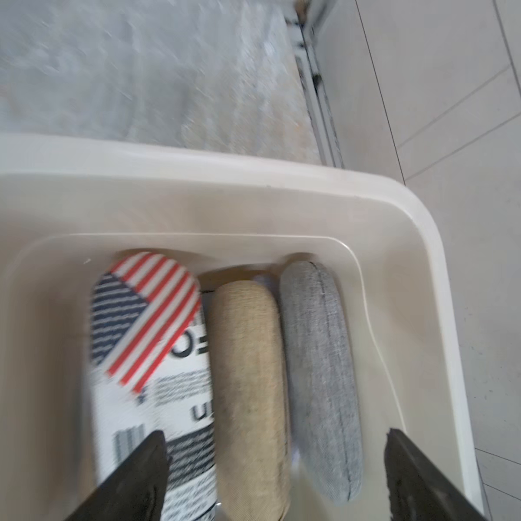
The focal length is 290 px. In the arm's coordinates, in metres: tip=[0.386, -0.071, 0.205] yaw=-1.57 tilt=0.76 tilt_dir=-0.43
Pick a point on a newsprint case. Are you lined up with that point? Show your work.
Newsprint case: pixel (148, 360)
Going straight down, the gripper lands at: (212, 391)
Offset right in the image ≈ -0.041 m
Offset up in the image ≈ 0.020 m
Image right, in the arm's axes = (cos(yaw), sin(yaw)) = (cos(-1.57), sin(-1.57)) = (0.001, -1.000)
Image up, in the arm's axes = (-sin(yaw), cos(yaw)) = (1.000, 0.001)
Move = offset right × image right + offset up × image up = -0.041 × (0.001, -1.000) + 0.020 × (1.000, 0.001) = (0.020, 0.041) m
Goal = tip + move = (0.386, -0.071) + (0.020, 0.041) = (0.406, -0.030) m
Length of the move = √(0.020² + 0.041²) = 0.046 m
Lined up (within 0.02 m)? 0.046 ≥ 0.02, so no
